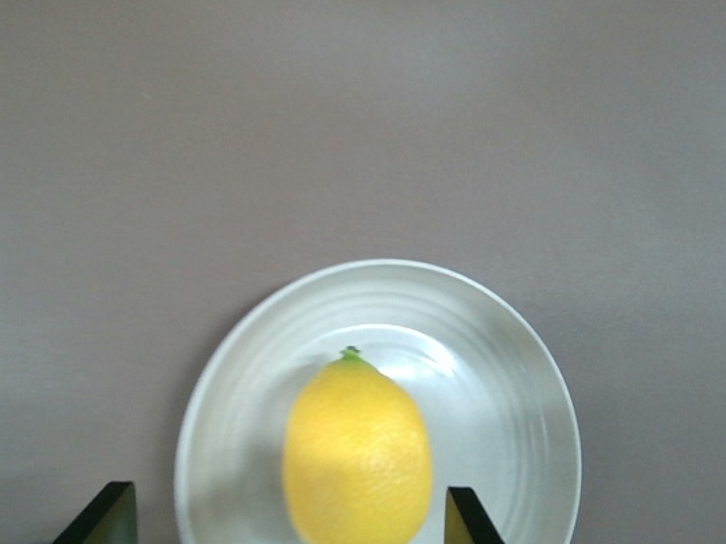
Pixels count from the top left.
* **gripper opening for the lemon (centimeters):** 7
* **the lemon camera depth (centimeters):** 19
